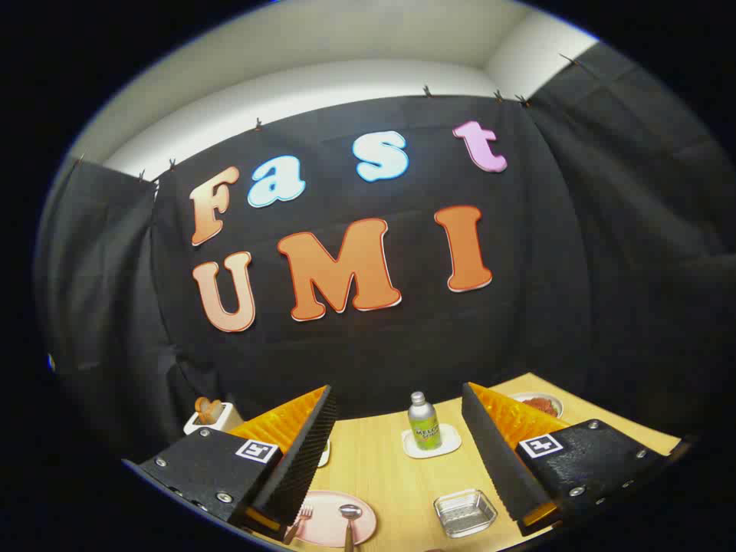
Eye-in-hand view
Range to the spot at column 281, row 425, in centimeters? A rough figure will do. 9 cm
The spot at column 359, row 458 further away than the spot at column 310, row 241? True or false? False
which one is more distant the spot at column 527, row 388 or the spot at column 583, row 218 The spot at column 583, row 218
